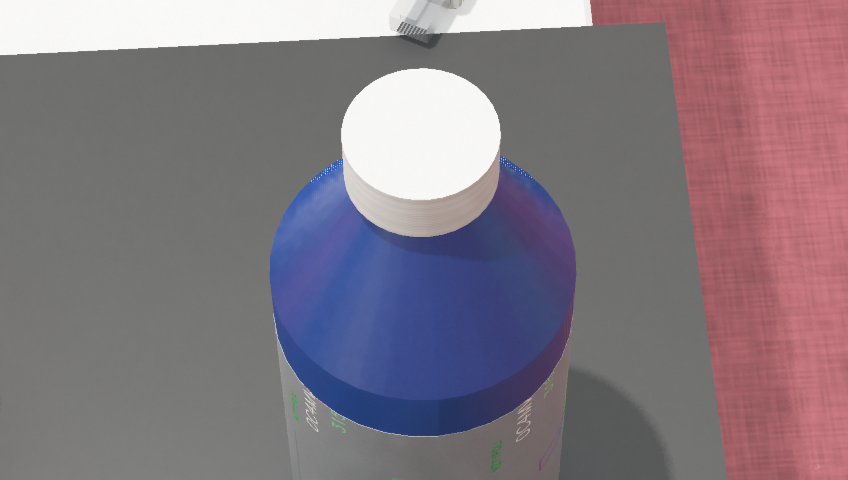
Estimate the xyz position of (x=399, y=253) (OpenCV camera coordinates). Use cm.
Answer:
(-0.5, 0.3, 46.5)

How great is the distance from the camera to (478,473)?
512 millimetres

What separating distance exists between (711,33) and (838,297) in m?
0.19

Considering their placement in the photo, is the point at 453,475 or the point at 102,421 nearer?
the point at 453,475

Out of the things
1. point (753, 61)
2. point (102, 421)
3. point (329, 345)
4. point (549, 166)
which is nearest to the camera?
point (329, 345)

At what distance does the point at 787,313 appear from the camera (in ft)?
4.32

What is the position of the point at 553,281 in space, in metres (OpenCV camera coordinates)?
(0.026, 0.008, 0.487)

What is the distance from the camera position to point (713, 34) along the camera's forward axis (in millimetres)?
1418

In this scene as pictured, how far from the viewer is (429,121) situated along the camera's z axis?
1.501 ft

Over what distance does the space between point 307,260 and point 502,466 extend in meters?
0.07

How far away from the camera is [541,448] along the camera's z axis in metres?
0.53

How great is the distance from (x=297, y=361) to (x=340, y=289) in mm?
25

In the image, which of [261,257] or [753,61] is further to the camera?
[753,61]

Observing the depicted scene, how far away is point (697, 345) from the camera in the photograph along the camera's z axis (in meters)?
0.61

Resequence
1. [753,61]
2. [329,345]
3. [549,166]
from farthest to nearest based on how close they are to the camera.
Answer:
[753,61] → [549,166] → [329,345]

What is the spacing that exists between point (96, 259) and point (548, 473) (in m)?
0.15

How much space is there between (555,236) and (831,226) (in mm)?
879

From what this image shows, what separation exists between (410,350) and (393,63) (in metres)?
0.20

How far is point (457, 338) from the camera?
0.47 meters

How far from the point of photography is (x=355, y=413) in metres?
0.49

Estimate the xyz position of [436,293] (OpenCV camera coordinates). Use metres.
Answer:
(0.002, 0.010, 0.469)

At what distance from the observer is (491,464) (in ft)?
1.68

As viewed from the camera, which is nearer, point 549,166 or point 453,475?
point 453,475
